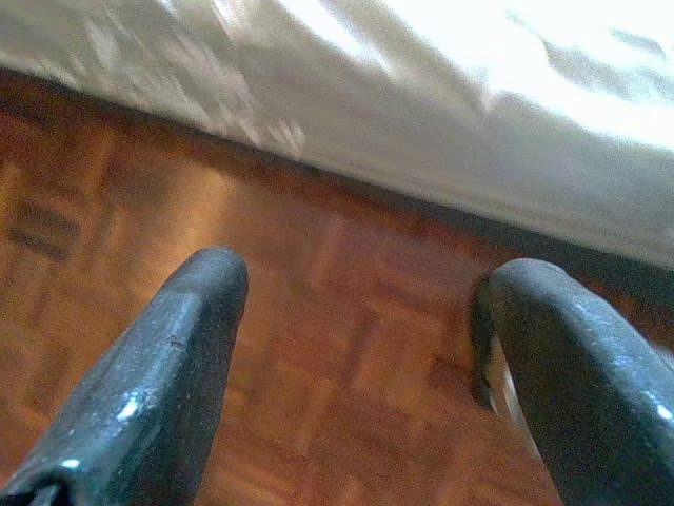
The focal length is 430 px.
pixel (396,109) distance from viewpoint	326 millimeters
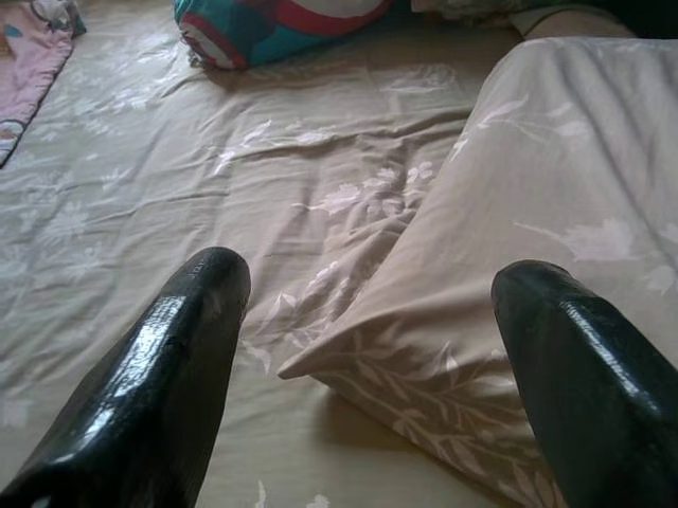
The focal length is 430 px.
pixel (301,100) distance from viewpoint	765 millimeters
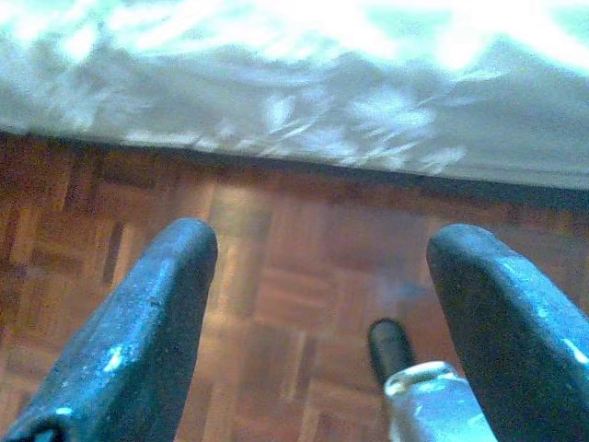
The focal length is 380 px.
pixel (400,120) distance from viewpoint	339 millimeters
